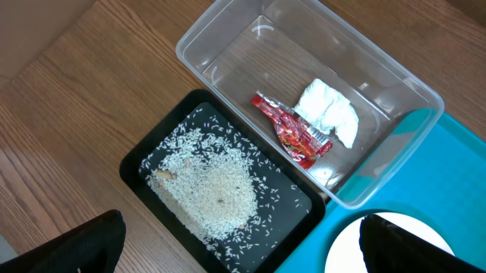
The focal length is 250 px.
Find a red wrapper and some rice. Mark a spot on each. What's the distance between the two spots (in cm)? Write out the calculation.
Red wrapper: at (306, 143), depth ≈ 36.3 cm
Rice: at (208, 196), depth ≈ 39.6 cm
Gap in the image plane ≈ 17.2 cm
Depth gap = 39.6 - 36.3 = 3.3 cm
Straight-line distance = √(gap in the image plane² + depth gap²) = √(17.2² + 3.3²) = 17.5 cm
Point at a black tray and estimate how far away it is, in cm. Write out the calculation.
Location: (296, 227)
Edge pixels: (157, 125), (286, 256)
Span in pixels = √((286 - 157)² + (256 - 125)²) = 184 px
Actual span ≈ 28.5 cm
Distance from the camera = focal length · actual span / span in pixels = 250 · 28.5 / 184 = 38.7 cm
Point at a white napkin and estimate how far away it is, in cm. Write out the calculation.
Location: (323, 107)
Edge pixels: (303, 94), (357, 129)
Span in pixels = √((357 - 303)² + (129 - 94)²) = 64 px
Actual span ≈ 9.8 cm
Distance from the camera = focal length · actual span / span in pixels = 250 · 9.8 / 64 = 38.3 cm
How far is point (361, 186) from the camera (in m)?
0.32
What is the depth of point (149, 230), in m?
0.40
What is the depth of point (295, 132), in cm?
36.8
